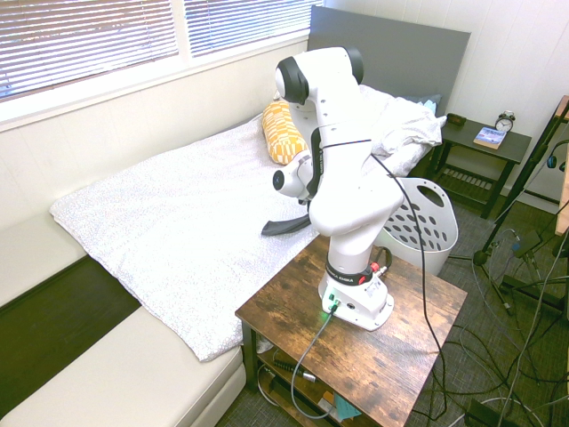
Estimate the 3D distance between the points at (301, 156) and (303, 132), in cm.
16.8
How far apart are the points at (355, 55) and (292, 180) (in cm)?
46.4
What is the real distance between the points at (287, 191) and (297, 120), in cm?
26.9
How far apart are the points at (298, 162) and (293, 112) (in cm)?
21.5
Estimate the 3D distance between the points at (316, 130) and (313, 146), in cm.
4.6
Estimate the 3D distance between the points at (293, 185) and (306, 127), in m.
0.24
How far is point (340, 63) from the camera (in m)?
0.80
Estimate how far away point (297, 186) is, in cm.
119.1
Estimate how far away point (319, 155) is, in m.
1.03
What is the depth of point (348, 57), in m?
0.81
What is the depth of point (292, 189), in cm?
118.5
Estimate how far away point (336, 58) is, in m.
0.80
